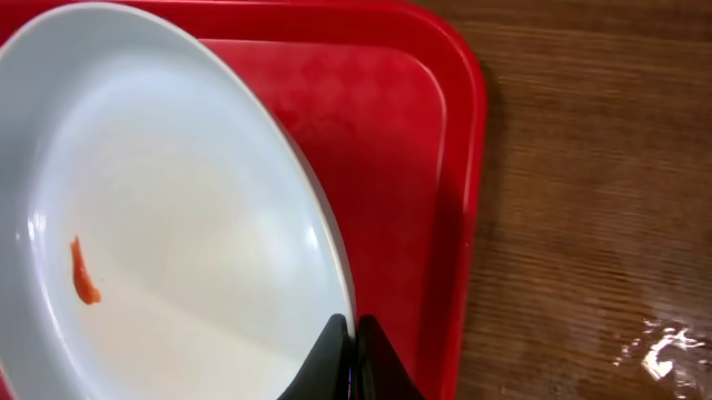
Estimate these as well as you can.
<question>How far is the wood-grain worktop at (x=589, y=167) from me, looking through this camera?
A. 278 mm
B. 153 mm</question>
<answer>B.</answer>
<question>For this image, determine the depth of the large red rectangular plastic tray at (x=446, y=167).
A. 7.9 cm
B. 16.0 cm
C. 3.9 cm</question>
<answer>B.</answer>
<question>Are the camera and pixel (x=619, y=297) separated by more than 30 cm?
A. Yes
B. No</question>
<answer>B.</answer>
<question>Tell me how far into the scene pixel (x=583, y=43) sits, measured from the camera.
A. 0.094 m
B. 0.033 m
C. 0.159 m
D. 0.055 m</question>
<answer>C.</answer>
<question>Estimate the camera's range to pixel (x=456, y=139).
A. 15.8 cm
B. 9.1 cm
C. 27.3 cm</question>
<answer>A.</answer>
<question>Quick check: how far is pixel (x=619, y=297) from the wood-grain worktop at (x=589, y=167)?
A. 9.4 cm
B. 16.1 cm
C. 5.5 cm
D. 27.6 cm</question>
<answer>C.</answer>
